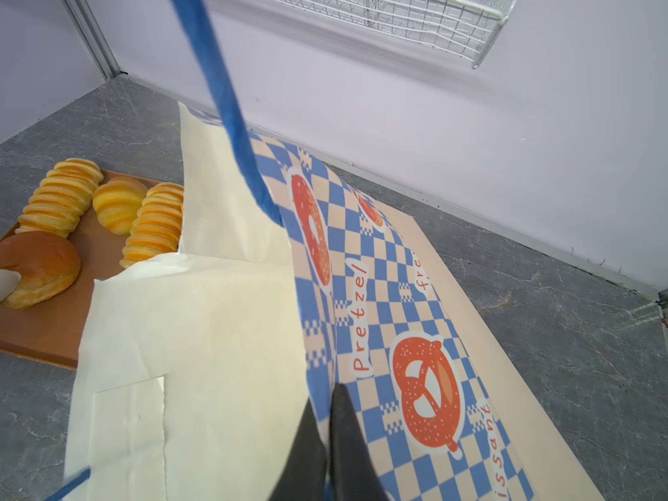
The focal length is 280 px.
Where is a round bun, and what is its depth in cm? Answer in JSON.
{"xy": [39, 254], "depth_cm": 34.9}
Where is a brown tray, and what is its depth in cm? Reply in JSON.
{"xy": [36, 332], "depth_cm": 34.2}
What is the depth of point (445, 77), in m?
0.39
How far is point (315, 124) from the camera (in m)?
0.53
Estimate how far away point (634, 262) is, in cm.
45.6
